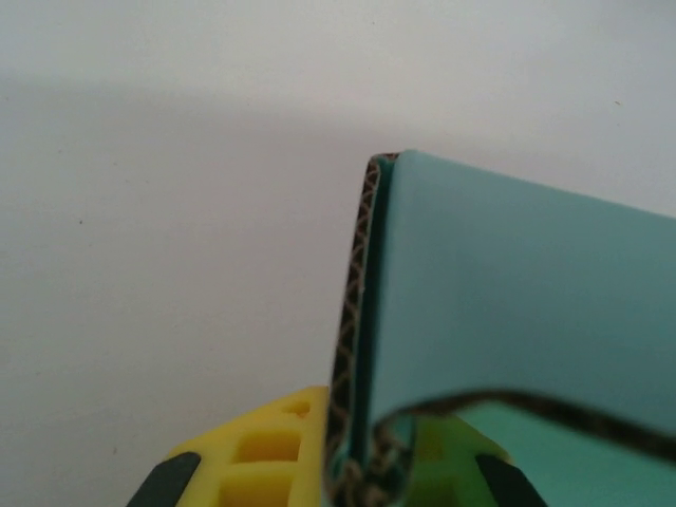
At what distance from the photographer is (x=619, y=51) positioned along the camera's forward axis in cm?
32.4

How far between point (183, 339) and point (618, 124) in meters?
0.31

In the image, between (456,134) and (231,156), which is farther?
(456,134)

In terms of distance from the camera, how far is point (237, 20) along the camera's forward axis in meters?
0.16

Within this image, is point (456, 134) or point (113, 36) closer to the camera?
point (113, 36)

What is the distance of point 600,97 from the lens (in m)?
0.28

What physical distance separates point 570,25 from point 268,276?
0.31 meters

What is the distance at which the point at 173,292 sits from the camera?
115 mm

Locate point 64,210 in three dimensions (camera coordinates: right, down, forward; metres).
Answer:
(-0.071, -0.011, 0.109)

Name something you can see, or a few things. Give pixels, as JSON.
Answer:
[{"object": "paper box", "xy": [507, 296]}]

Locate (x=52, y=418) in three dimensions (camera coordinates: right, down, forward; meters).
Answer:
(-0.065, 0.038, 0.094)

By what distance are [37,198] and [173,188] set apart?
0.03 metres

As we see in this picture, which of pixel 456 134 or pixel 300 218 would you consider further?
pixel 456 134

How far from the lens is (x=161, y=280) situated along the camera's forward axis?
4.50 inches

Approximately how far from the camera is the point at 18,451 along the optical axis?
0.09 m

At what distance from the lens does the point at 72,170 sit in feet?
0.37

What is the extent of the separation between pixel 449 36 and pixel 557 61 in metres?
0.10

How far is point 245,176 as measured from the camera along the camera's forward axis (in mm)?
137
